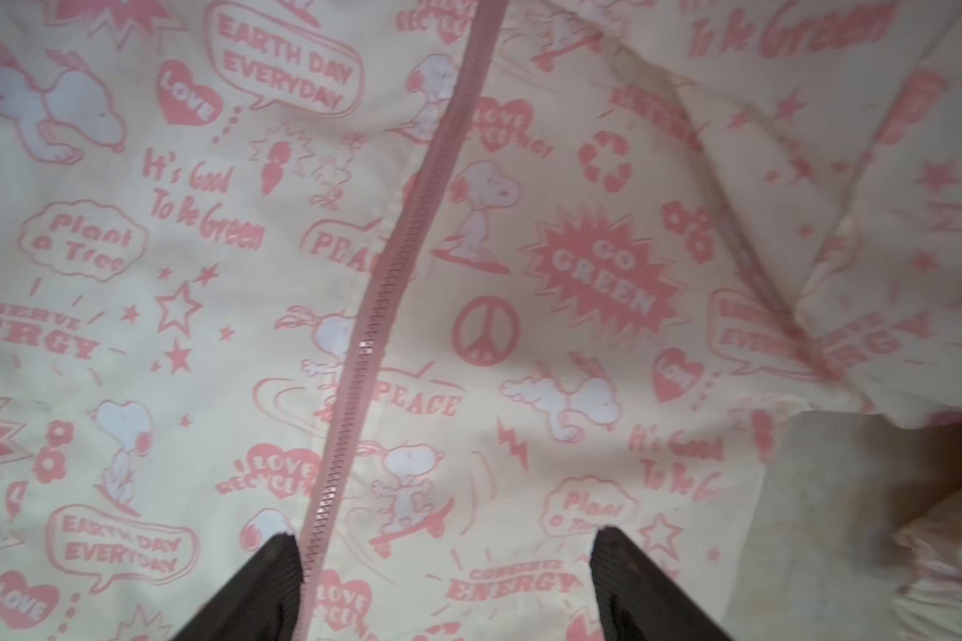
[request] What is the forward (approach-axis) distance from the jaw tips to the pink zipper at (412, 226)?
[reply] That'd be 14.3 centimeters.
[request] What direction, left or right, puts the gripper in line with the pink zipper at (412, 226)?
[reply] Easy: left.
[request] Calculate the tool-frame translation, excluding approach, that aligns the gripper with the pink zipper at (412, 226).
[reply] Shift 1.6 centimeters to the left and 4.9 centimeters up.
